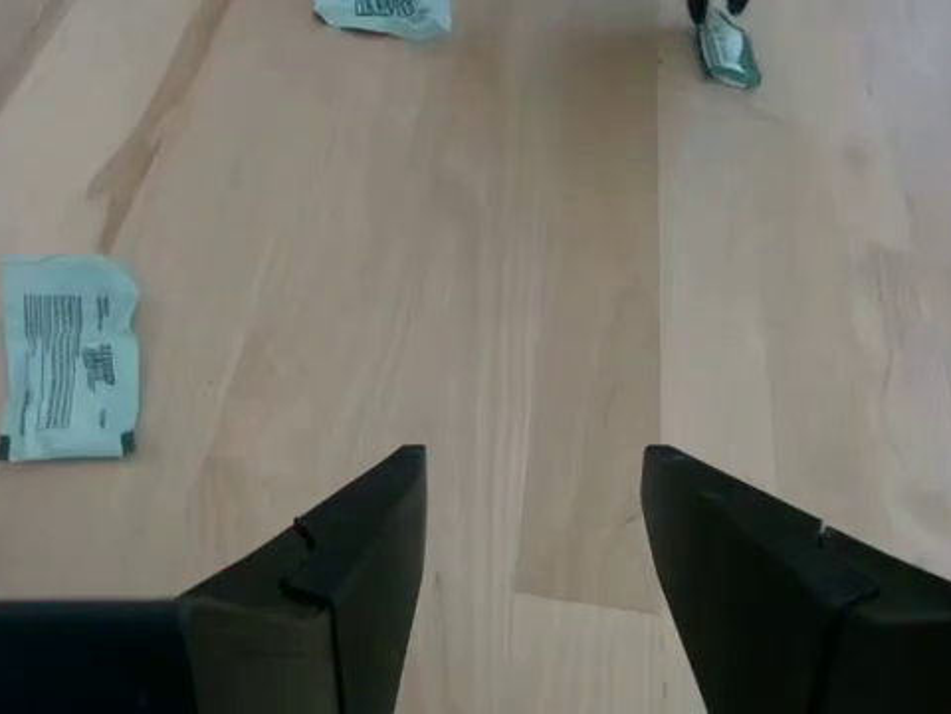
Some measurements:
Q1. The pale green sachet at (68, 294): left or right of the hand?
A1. left

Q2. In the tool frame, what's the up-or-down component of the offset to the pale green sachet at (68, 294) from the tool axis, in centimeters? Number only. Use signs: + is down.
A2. -1.0

